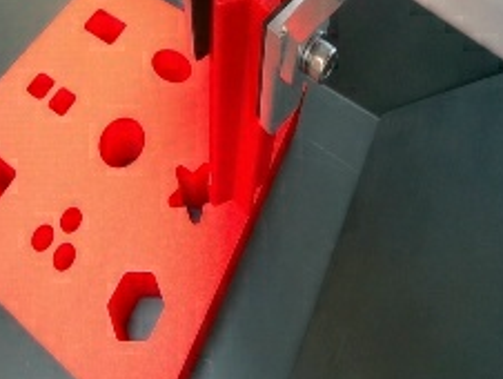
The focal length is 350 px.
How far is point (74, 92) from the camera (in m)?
0.292
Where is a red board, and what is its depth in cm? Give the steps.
Position in the image: (70, 183)
Edge pixels: (8, 74), (222, 289)
Span in the image = sqrt((222 - 8)^2 + (289 - 74)^2) = 303 px
True span ≈ 22.8 cm
Depth = focal length * true span / span in the image = 350 * 22.8 / 303 = 26.3 cm
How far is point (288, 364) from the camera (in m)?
0.255
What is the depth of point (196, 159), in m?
0.267
